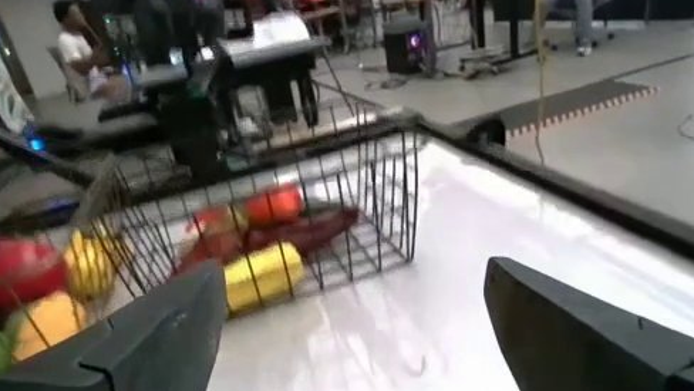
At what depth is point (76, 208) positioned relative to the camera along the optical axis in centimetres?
75.3

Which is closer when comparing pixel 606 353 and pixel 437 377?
pixel 606 353

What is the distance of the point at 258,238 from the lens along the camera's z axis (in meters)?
0.481

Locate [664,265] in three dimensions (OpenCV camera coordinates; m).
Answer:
(0.274, 0.061, 0.419)

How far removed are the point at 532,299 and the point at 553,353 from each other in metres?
0.010

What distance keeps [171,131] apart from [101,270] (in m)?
0.257

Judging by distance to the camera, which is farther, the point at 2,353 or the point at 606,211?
the point at 606,211

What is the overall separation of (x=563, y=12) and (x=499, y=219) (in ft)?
16.826

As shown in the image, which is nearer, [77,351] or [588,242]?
[77,351]

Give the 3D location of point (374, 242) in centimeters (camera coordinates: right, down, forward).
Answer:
(2.9, 5.2, 51.6)

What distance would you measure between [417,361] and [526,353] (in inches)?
11.00

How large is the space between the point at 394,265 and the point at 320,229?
8.6 centimetres

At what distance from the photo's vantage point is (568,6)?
15.880 feet

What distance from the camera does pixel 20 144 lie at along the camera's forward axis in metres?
0.651

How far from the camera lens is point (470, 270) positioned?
17.71 inches

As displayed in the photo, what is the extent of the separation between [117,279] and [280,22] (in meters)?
1.010

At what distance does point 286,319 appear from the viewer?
1.379 ft

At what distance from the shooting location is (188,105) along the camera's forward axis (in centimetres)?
68.6

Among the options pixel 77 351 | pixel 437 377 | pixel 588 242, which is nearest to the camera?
pixel 77 351

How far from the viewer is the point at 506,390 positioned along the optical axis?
0.321 meters

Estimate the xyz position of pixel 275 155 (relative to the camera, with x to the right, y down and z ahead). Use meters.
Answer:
(-0.130, -0.071, 0.827)

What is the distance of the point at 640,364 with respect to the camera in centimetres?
6.5

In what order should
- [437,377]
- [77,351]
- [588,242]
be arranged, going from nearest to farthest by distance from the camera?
[77,351] → [437,377] → [588,242]
